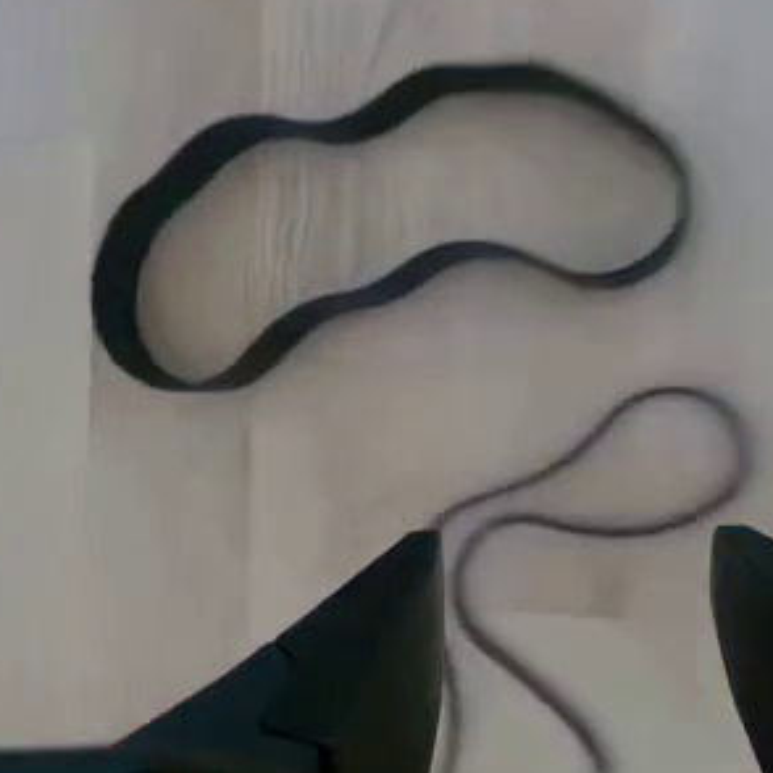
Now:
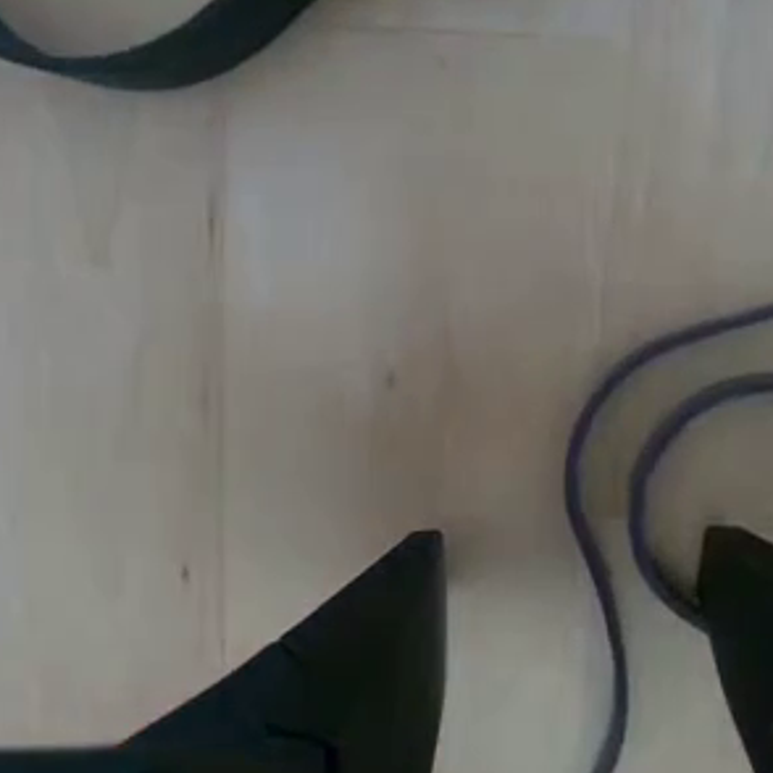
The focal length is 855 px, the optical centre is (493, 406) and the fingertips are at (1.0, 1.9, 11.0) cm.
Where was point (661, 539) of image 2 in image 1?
[472, 612]
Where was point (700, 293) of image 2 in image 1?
[480, 477]
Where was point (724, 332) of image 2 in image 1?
[493, 496]
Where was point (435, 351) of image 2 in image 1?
[357, 514]
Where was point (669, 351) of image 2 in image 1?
[465, 507]
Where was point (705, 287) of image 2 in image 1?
[483, 475]
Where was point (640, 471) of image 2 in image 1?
[458, 573]
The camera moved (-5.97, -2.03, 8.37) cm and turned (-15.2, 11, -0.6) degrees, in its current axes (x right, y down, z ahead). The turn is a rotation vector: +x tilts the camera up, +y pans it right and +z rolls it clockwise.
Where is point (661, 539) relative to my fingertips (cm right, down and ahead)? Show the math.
Match in image 1: (472, 612)
Lens distortion: small
Corrected for the turn = (472, 612) rotated by (15.2, -11, 0.6) degrees = (306, 382)
Shift in x = 306 − 661 = -355 px
Pixels from centre = 306 − 493 = -187 px
Depth = (focal length × move right − pixels from centre × move ahead) ÷ shift = (855 × (-5.97) − (-187) × 8.37) ÷ (-355) = (-5104.35 − (-1565.19)) ÷ (-355) = -3539.16 ÷ (-355) = 10.0 cm
Right of the camera = (x − centre x) × depth ÷ focal length = (661 − 493) × 10.0 ÷ 855 = 2.0 cm
Down from the camera = (y − centre y) × depth ÷ focal length = (539 − 406) × 10.0 ÷ 855 = 1.6 cm
Offset = (right, down, depth) − fingertips = (2.0, 1.6, 10.0) − (1.0, 1.9, 11.0) = (1.0, -0.3, -1.0) cm
Would the fingertips close on that exact spot? yes
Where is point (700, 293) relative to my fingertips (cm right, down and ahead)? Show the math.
Match in image 1: (480, 477)
Lens distortion: small
Corrected for the turn = (480, 477) rotated by (15.2, -11, 0.6) degrees = (311, 246)
Shift in x = 311 − 700 = -389 px
Pixels from centre = 311 − 493 = -182 px
Depth = (focal length × move right − pixels from centre × move ahead) ÷ shift = (855 × (-5.97) − (-182) × 8.37) ÷ (-389) = (-5104.35 − (-1523.34)) ÷ (-389) = -3581.01 ÷ (-389) = 9.2 cm
Right of the camera = (x − centre x) × depth ÷ focal length = (700 − 493) × 9.2 ÷ 855 = 2.2 cm
Down from the camera = (y − centre y) × depth ÷ focal length = (293 − 406) × 9.2 ÷ 855 = -1.2 cm
Offset = (right, down, depth) − fingertips = (2.2, -1.2, 9.2) − (1.0, 1.9, 11.0) = (1.2, -3.1, -1.8) cm
Would the fingertips close on that exact spot? no
